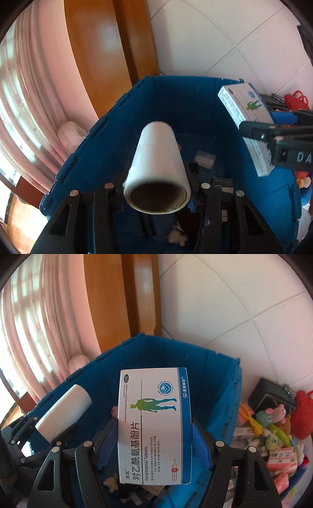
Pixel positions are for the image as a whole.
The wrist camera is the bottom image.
The camera is separated from the spot at pixel 184,330 by 52.0 cm.
The vector from the spot at pixel 184,330 to the spot at pixel 137,388 has a length of 50.5 cm.
The distance between the lens and the spot at pixel 156,304 is 43.5 cm.
The estimated depth of the spot at pixel 137,388 from the camera is 12.5 cm.
The estimated distance from the spot at pixel 160,470 to the spot at pixel 156,304 is 55.0 cm.
Seen from the camera, the spot at pixel 123,375 lies at a depth of 13.1 cm.
The spot at pixel 160,470 has a depth from the camera of 9.3 cm.
